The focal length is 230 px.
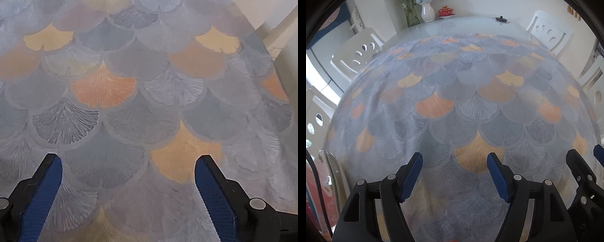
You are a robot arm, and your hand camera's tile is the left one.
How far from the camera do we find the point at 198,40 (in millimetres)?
238

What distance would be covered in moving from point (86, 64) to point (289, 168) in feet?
0.699

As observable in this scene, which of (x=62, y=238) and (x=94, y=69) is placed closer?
(x=62, y=238)

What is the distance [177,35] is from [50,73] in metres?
0.141

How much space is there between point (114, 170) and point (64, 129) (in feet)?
0.168

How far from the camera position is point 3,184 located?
0.141m

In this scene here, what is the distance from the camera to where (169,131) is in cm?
18.1

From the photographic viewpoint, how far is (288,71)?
28.7cm

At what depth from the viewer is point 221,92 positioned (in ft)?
0.678

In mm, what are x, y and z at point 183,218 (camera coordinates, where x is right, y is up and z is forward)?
(26, -69, 149)

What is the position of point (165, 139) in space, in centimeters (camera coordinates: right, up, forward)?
(1.3, -1.4, 17.7)

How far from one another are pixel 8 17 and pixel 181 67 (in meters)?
0.225

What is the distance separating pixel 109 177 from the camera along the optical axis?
0.157m

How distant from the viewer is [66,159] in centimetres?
15.9

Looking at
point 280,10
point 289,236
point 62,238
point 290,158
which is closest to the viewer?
point 289,236

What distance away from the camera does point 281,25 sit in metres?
0.295

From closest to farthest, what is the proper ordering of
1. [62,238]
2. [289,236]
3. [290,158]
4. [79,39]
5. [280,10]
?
[289,236] → [62,238] → [290,158] → [79,39] → [280,10]

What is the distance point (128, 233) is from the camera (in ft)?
0.459

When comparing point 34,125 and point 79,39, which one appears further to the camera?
point 79,39

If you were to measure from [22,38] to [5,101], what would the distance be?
8.4 cm

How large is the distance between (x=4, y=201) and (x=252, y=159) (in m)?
0.177

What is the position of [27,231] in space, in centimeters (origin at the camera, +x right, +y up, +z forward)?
(-4.2, -4.1, 6.7)
